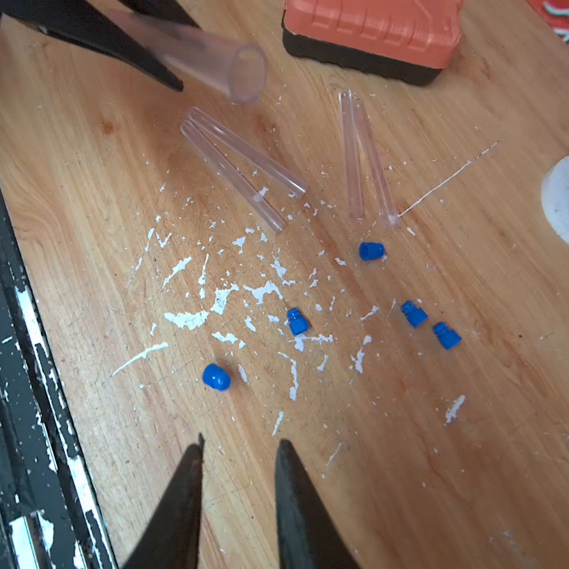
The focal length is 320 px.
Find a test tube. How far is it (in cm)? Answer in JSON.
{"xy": [210, 152], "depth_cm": 33.5}
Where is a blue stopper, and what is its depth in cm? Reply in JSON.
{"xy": [216, 378], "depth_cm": 26.5}
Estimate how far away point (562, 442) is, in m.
0.28
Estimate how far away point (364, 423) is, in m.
0.27
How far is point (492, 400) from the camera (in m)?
0.28
